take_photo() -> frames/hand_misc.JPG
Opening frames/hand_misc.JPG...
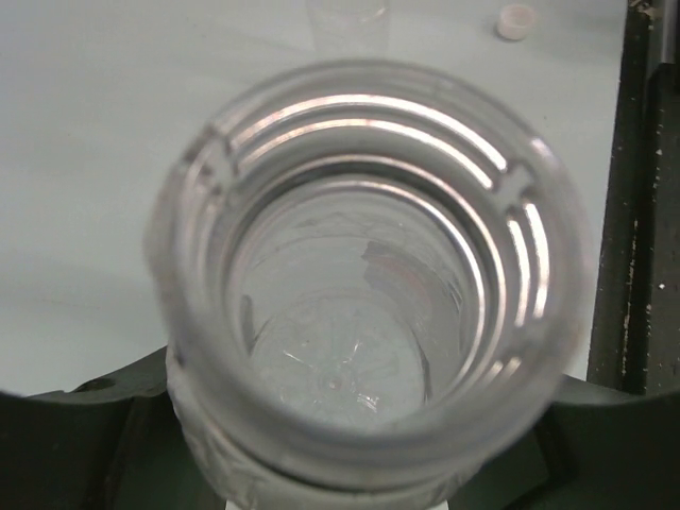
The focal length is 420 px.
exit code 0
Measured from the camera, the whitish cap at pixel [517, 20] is 0.387 m away.
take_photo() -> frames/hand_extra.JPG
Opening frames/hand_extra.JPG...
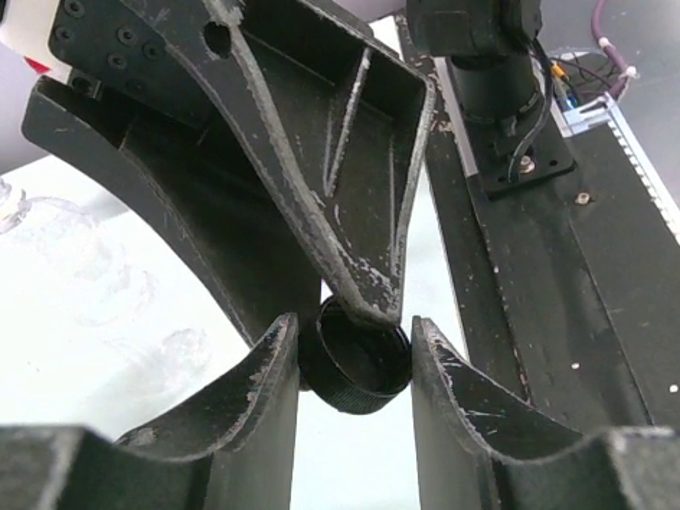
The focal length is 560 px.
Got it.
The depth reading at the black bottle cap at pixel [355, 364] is 0.143 m.
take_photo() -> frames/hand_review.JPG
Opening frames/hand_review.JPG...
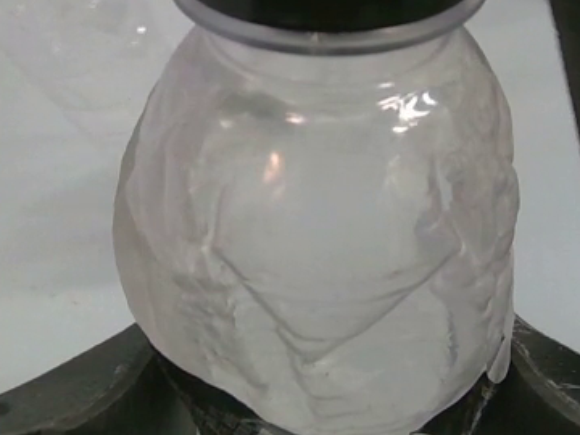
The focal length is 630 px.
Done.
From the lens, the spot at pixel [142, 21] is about 0.277 m away.
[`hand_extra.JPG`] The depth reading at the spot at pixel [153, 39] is 0.171 m.
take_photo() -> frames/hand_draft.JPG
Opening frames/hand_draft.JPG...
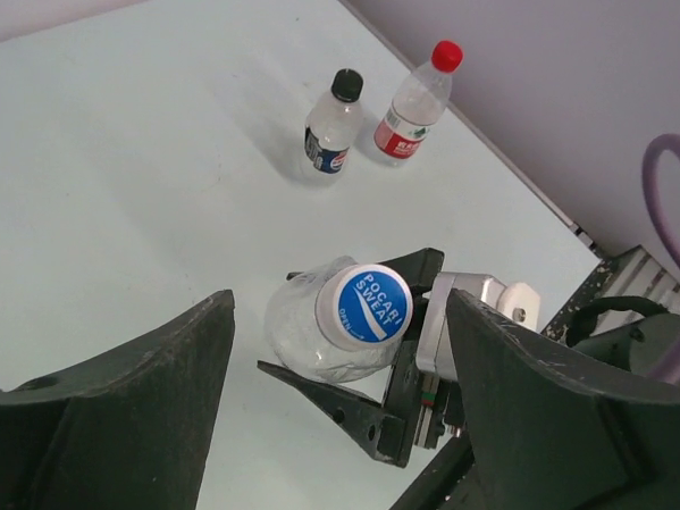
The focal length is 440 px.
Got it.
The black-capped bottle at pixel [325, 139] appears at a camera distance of 0.485 m.
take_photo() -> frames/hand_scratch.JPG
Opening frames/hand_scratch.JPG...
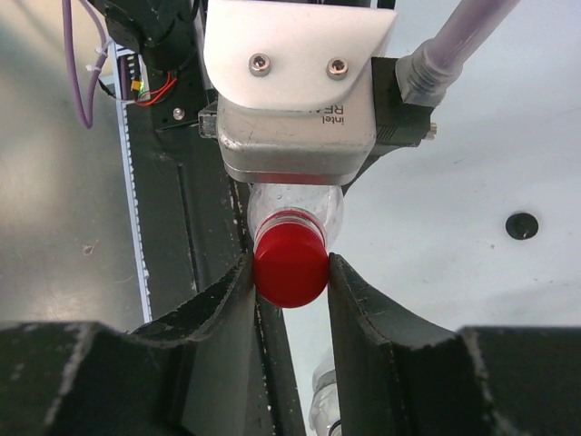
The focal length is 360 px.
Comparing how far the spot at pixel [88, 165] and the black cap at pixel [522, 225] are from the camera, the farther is the spot at pixel [88, 165].
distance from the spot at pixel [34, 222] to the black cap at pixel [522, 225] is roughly 0.579 m
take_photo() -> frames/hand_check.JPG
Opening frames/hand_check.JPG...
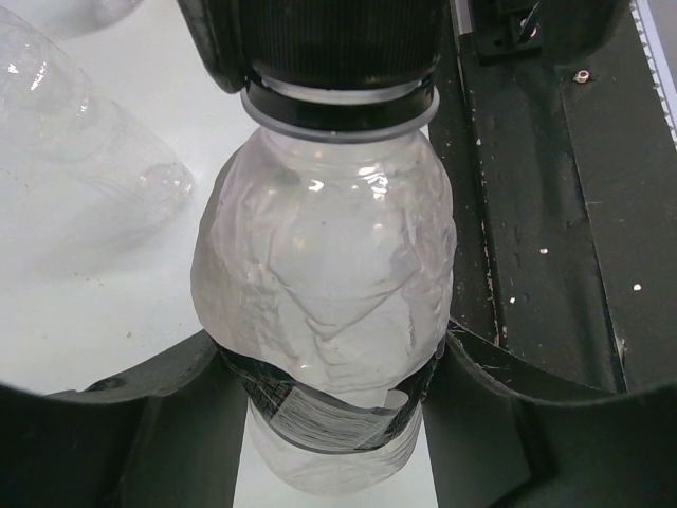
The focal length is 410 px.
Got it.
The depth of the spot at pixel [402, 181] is 0.075 m.
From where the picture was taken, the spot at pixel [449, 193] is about 0.090 m away.
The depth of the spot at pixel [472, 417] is 0.079 m.
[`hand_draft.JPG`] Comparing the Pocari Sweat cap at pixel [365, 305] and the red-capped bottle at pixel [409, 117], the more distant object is the red-capped bottle.
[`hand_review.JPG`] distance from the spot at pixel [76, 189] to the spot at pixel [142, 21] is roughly 0.157 m
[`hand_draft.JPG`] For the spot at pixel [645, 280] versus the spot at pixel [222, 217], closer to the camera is the spot at pixel [222, 217].
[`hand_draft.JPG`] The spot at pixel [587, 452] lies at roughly 0.065 m from the camera.
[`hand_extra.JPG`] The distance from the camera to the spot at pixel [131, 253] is 0.589 m.
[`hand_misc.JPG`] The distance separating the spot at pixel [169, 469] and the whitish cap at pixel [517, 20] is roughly 0.453 m.
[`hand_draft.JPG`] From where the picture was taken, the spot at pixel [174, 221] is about 0.501 m away.
